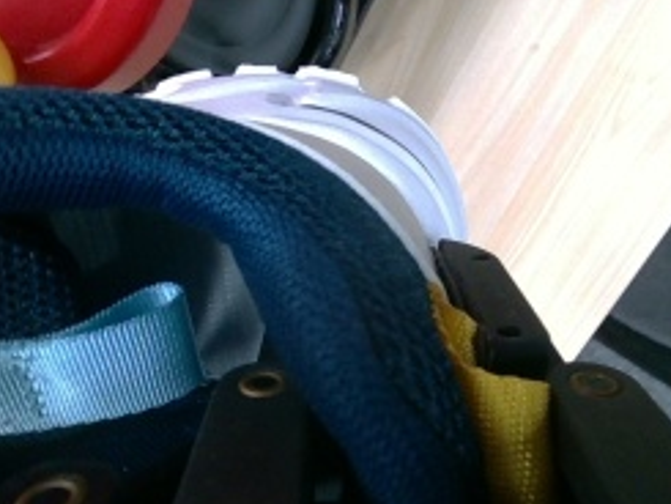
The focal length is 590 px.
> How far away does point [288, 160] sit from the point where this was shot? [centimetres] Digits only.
8.1
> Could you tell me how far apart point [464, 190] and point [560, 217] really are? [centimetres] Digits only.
7.3
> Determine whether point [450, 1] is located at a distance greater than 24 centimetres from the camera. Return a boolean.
True
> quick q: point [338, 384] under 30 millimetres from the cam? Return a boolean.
False
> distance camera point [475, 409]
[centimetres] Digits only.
7.3
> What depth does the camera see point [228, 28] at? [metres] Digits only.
0.339
